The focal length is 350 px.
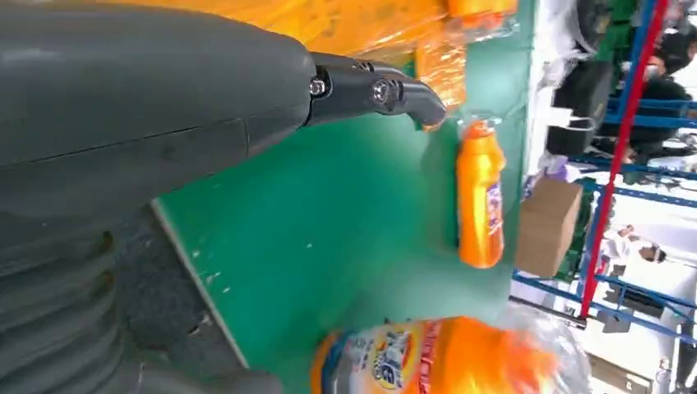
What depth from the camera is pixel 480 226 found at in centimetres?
59.9

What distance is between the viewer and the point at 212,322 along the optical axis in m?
0.315

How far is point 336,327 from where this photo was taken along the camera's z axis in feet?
1.459

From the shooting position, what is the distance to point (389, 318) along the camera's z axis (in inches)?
21.42

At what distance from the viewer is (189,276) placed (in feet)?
0.932

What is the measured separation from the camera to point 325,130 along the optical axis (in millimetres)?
359

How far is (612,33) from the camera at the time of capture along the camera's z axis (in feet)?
6.231
